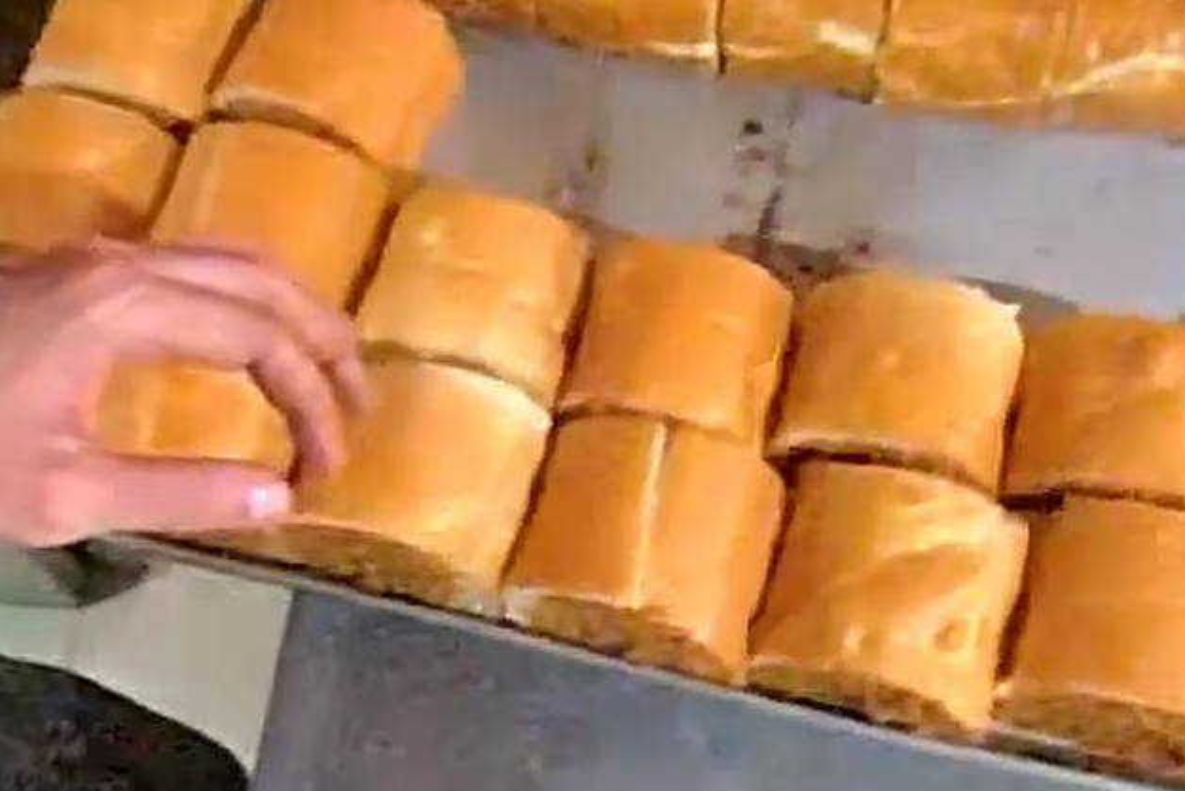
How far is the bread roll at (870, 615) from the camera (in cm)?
53.4
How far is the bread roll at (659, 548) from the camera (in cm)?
52.7
